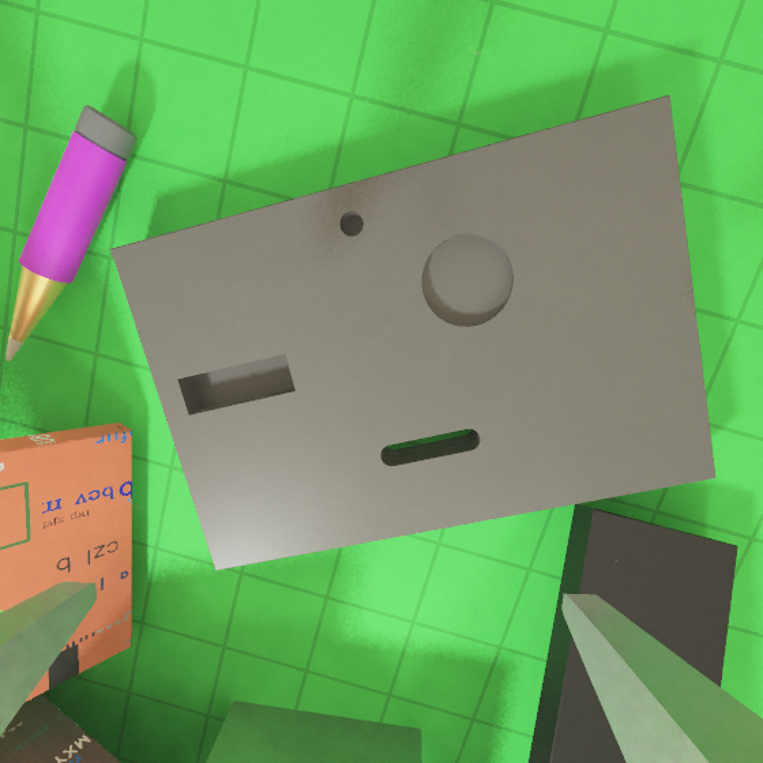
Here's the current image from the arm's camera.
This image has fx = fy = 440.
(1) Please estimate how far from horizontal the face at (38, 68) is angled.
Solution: 0°
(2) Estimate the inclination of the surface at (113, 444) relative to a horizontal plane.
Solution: 56°
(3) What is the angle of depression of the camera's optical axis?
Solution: 79°
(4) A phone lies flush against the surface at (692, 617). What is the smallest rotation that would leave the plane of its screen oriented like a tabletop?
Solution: 20°
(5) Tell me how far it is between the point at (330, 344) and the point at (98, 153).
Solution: 10 cm
